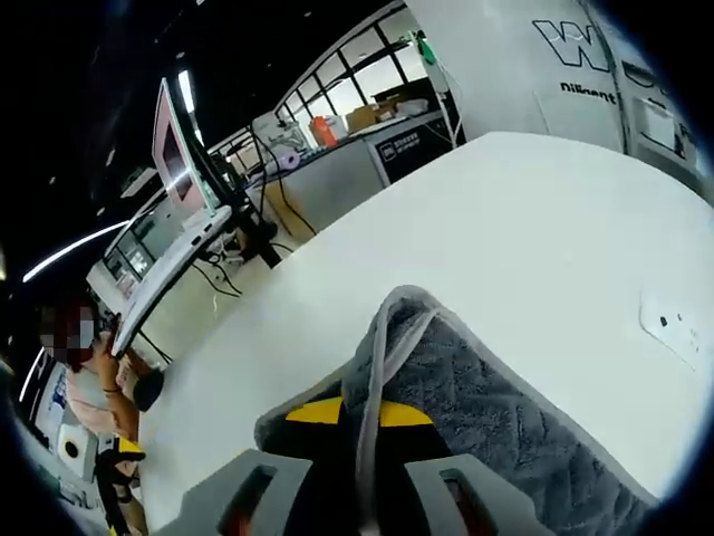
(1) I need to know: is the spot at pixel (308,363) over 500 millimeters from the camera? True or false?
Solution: False.
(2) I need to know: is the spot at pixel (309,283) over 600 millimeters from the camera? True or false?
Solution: False.
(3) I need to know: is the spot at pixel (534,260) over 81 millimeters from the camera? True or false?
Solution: True.
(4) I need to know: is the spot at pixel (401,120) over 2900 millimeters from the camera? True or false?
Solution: False.
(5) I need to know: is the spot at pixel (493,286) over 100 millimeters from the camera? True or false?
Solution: True.
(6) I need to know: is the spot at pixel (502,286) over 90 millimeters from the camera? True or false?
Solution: True.
